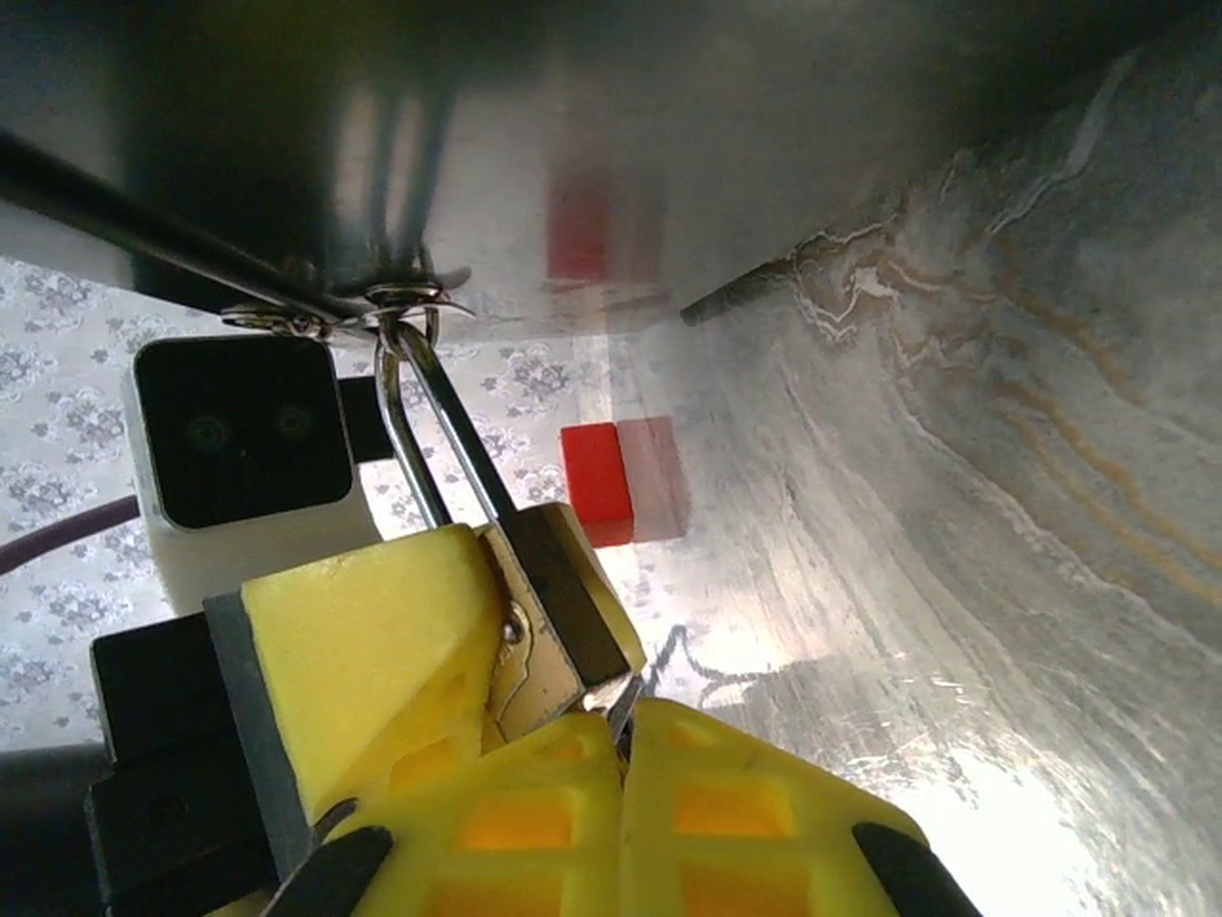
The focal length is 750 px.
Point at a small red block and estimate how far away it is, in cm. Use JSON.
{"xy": [592, 457], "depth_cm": 38.8}
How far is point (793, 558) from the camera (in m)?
0.140
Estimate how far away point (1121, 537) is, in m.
0.059
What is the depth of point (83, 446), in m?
0.649
